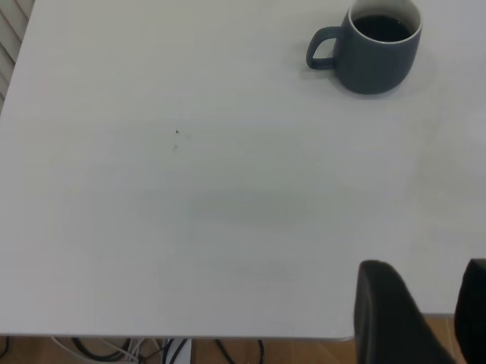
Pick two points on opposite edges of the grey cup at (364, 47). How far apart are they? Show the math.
Physical size ~ 12.1 cm
Edges: (308, 47), (418, 47)
Size in the image = 418 - 308 = 110 px
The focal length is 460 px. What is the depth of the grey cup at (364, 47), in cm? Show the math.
Depth = focal length * physical size / size in the image = 460 * 12.1 / 110 = 50.6 cm
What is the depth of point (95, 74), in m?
0.601
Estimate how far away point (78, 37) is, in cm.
63.0
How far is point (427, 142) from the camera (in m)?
0.538
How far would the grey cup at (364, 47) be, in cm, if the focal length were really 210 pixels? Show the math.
Depth = focal length * physical size / size in the image = 210 * 12.1 / 110 = 23.1 cm
